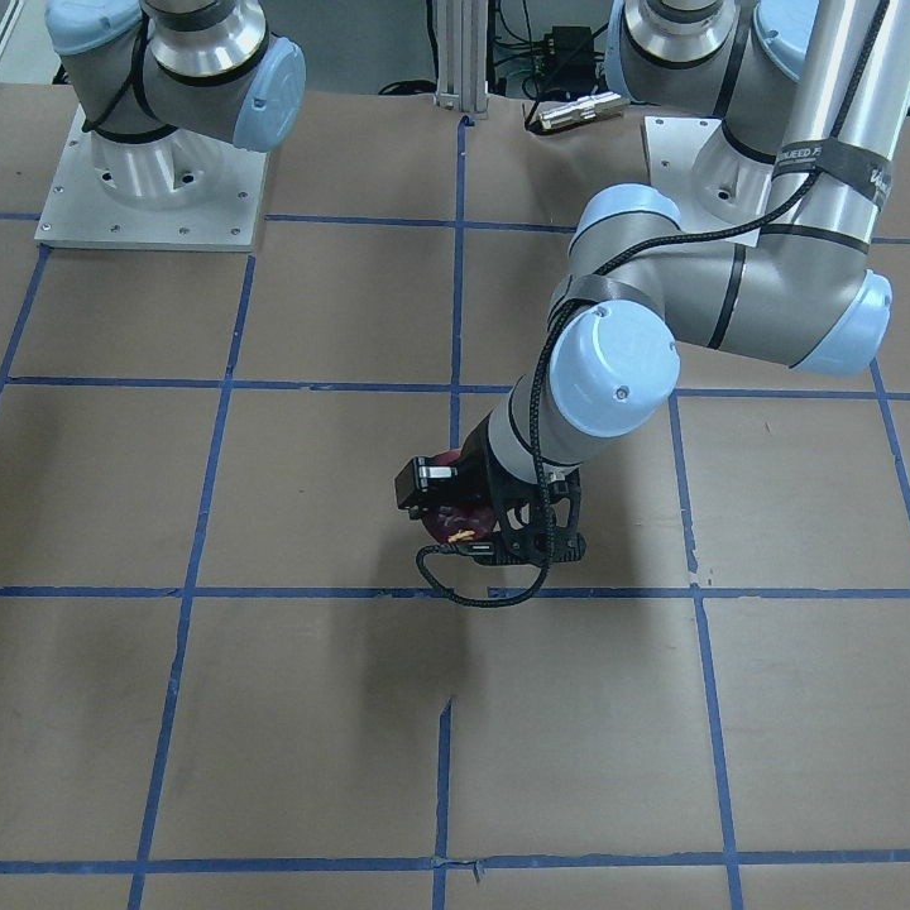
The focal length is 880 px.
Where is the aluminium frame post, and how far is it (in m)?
(460, 25), 1.089 m
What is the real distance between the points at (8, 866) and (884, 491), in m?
0.883
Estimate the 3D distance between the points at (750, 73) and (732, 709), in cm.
66.1
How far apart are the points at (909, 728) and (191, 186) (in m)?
0.982
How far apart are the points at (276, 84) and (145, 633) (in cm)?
55.6
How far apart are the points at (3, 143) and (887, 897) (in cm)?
129.9
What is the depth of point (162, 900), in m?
0.710
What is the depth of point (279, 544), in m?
0.870
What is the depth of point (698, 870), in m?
0.740
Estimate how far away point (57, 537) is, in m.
0.864
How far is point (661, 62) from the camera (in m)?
0.933
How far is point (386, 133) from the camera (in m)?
1.166
